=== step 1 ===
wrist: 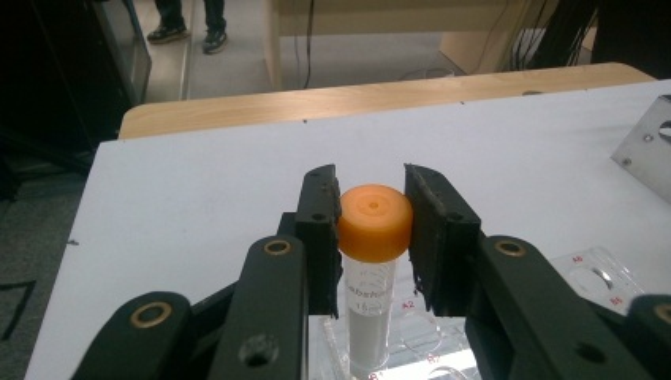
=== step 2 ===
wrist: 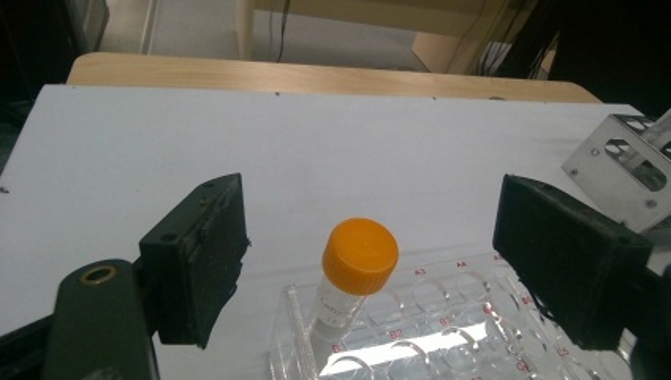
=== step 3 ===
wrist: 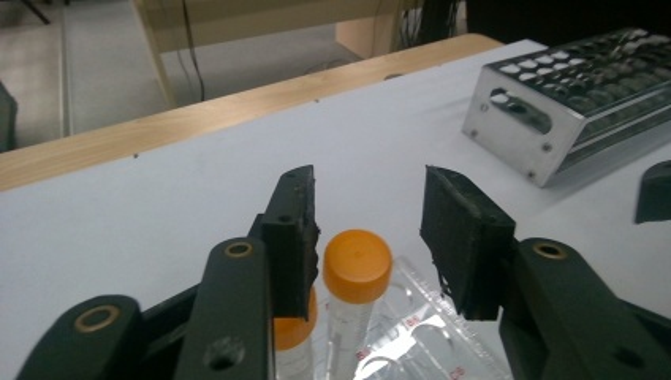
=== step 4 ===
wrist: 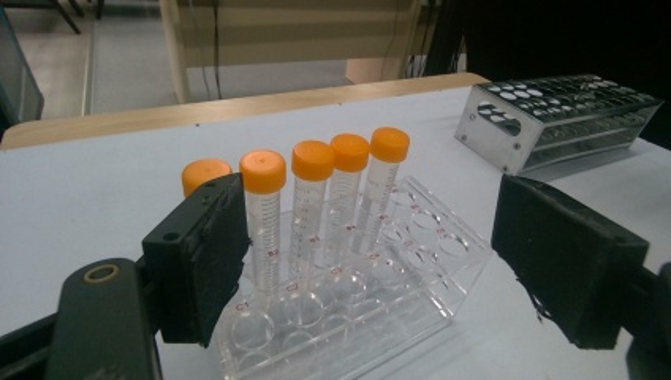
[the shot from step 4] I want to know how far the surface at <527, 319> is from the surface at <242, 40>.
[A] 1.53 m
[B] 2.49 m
A
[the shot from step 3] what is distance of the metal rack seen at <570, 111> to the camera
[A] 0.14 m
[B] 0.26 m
B
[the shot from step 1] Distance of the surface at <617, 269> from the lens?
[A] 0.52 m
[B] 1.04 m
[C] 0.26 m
C
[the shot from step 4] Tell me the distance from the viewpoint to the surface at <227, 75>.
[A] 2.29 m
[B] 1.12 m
A
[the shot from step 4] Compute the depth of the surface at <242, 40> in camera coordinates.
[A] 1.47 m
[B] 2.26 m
A
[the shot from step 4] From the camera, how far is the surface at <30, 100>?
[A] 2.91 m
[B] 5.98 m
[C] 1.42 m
C
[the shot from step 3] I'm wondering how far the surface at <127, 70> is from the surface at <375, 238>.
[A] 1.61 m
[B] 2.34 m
B
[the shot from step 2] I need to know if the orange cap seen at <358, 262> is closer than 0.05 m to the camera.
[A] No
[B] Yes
A
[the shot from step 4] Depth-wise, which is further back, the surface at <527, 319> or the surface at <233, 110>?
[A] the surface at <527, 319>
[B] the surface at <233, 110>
B
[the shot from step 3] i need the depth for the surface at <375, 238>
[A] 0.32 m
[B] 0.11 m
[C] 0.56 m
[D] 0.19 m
B
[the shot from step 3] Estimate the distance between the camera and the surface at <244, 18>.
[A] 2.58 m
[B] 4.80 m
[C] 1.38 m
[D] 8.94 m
C
